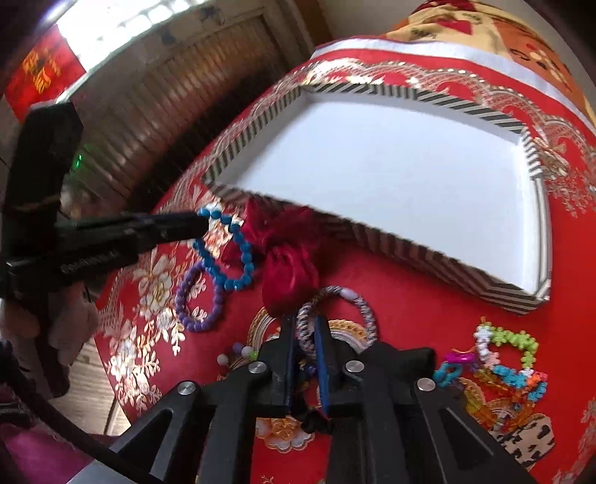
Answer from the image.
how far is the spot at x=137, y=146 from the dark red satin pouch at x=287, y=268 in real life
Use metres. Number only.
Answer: 0.441
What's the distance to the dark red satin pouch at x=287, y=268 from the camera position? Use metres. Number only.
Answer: 0.164
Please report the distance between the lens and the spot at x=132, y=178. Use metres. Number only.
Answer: 0.360
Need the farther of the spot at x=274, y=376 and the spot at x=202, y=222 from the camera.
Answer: spot at x=202, y=222
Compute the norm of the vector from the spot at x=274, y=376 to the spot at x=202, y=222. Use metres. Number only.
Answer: 0.127
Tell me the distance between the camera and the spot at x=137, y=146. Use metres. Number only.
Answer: 0.338
